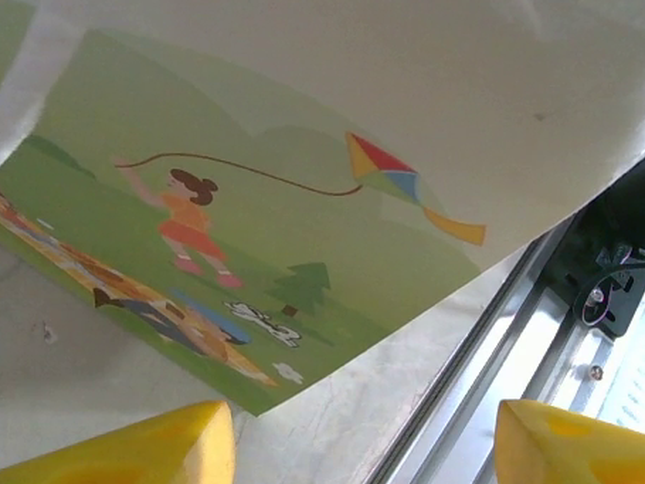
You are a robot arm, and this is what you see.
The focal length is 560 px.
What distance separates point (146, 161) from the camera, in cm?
About 13.0 centimetres.
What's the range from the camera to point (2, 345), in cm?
About 26.4 centimetres.
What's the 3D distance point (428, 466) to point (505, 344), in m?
About 0.093 metres.
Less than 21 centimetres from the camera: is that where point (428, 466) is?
No.
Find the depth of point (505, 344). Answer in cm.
About 34.8 centimetres.
